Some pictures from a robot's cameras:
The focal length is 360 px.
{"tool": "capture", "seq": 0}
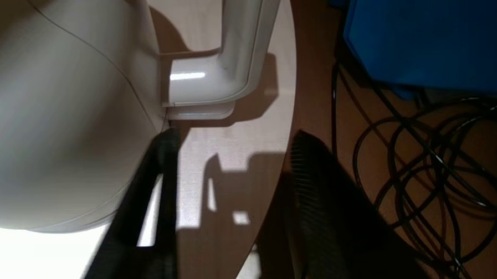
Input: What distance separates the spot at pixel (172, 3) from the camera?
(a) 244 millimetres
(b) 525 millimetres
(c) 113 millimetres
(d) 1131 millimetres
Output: (a) 244 millimetres
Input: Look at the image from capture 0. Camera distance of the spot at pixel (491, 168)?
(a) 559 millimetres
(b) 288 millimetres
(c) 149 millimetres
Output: (a) 559 millimetres
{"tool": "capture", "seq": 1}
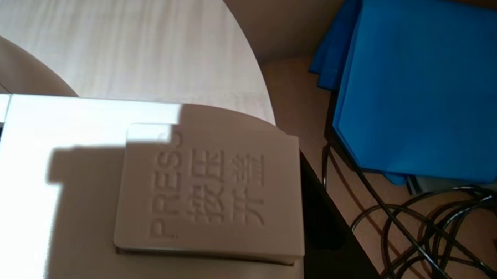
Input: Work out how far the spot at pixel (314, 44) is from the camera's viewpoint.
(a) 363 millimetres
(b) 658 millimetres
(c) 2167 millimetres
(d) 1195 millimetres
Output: (b) 658 millimetres
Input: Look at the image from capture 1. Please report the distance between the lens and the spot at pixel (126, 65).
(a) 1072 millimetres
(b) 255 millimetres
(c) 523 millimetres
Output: (b) 255 millimetres
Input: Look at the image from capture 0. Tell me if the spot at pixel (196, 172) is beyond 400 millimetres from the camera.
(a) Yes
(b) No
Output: (b) No
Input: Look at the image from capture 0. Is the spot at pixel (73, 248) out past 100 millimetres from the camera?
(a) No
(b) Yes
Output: (b) Yes
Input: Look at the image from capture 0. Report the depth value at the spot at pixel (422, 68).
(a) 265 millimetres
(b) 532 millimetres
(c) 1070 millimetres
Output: (b) 532 millimetres
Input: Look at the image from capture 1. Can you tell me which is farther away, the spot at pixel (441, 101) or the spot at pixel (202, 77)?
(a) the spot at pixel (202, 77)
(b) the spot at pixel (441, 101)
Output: (b) the spot at pixel (441, 101)
